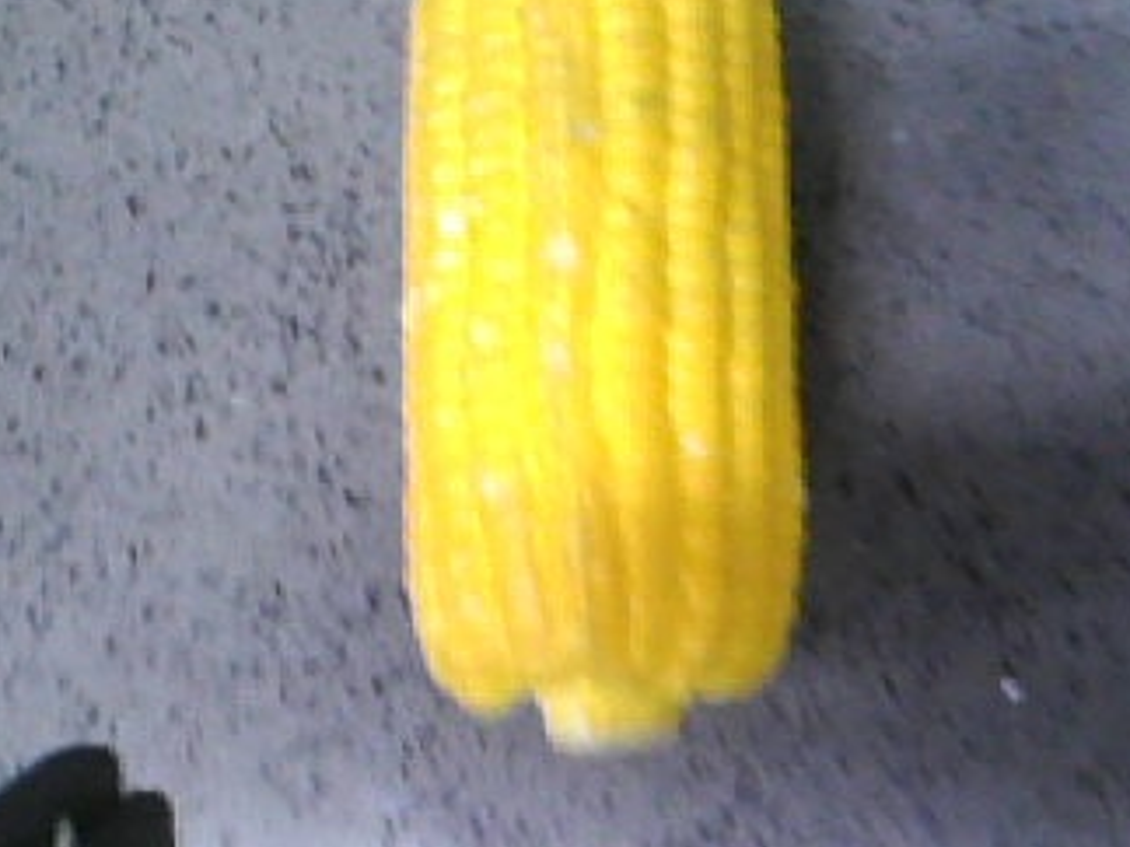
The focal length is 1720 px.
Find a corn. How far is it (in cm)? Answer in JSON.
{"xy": [599, 183], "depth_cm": 20.8}
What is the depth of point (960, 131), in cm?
25.7
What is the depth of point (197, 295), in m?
0.252
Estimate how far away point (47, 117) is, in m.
0.255
